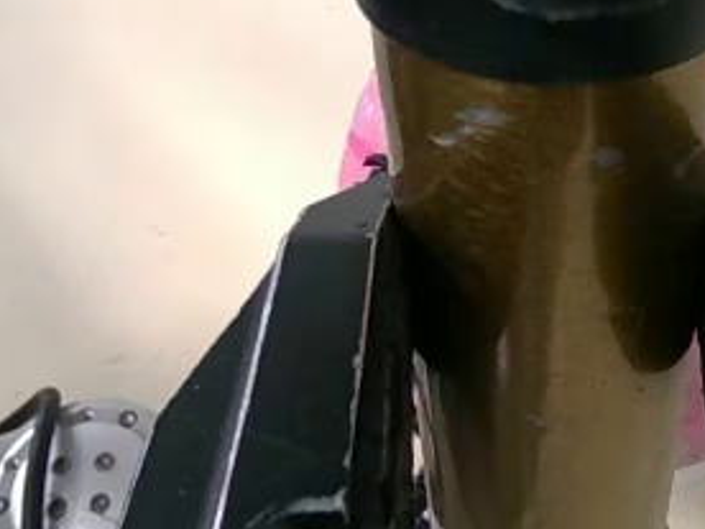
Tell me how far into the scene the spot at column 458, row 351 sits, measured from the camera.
approx. 8.8cm
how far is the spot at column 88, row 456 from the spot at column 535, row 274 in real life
approx. 25.7cm
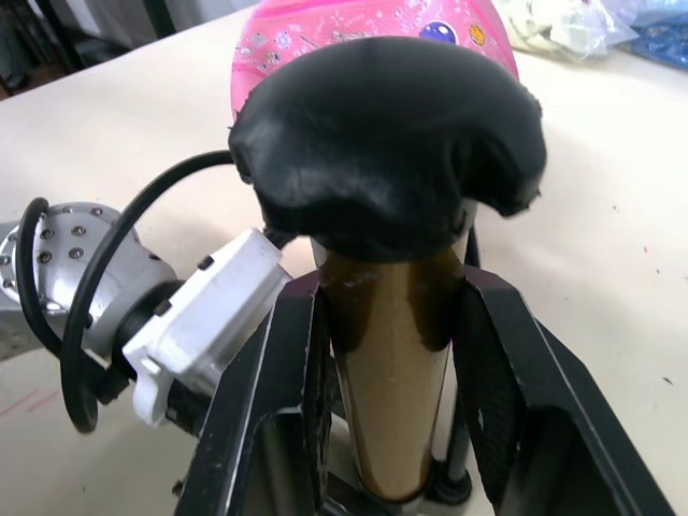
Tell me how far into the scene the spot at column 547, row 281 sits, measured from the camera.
approx. 23.7cm
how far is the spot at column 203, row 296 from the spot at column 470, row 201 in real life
approx. 9.1cm
